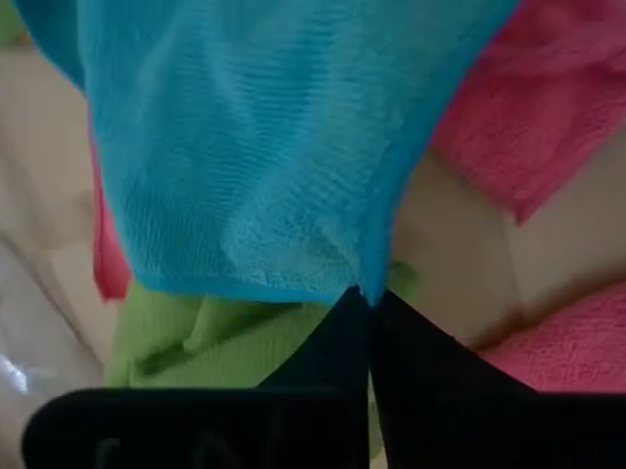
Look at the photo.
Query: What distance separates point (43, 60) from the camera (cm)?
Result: 22.4 cm
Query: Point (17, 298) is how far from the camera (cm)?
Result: 30.3 cm
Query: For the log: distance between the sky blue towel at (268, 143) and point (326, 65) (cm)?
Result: 2.7 cm
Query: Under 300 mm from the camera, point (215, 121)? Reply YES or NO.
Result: YES
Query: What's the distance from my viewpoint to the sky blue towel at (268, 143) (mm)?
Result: 121 mm
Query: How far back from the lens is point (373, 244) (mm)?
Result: 99 mm
